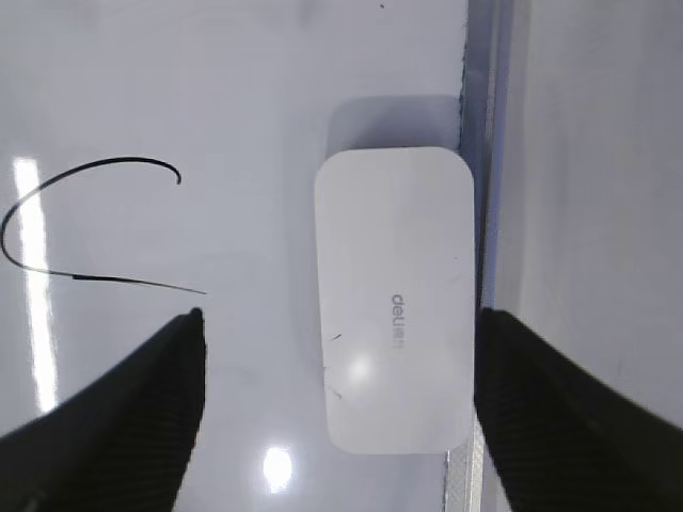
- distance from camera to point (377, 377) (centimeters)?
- 21.3 centimeters
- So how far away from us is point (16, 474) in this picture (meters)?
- 0.063 meters
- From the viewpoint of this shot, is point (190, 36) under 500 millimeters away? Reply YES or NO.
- YES
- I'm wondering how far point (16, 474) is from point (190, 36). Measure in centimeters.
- 18.3 centimeters
